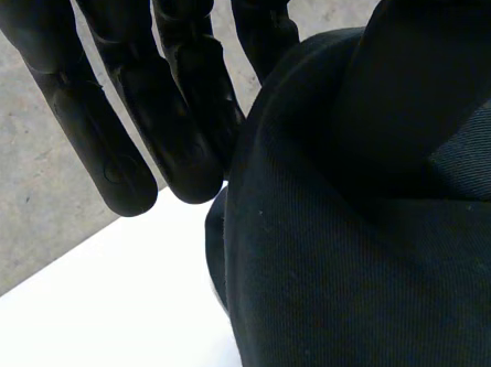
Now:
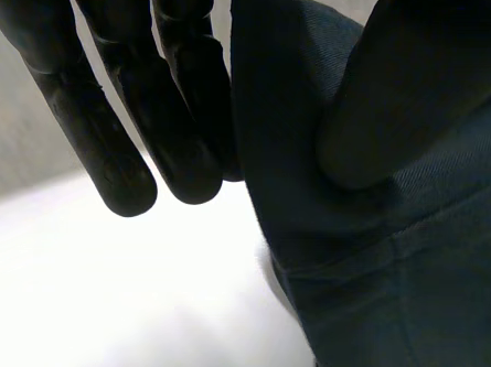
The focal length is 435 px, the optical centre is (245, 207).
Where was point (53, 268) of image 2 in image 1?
[89, 334]
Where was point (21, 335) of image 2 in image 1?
out of view
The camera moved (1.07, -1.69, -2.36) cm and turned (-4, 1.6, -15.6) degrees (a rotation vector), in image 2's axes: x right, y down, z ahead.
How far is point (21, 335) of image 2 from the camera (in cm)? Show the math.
Same point in image 1: out of view, so can't triangulate
Depth ≈ 44.6 cm
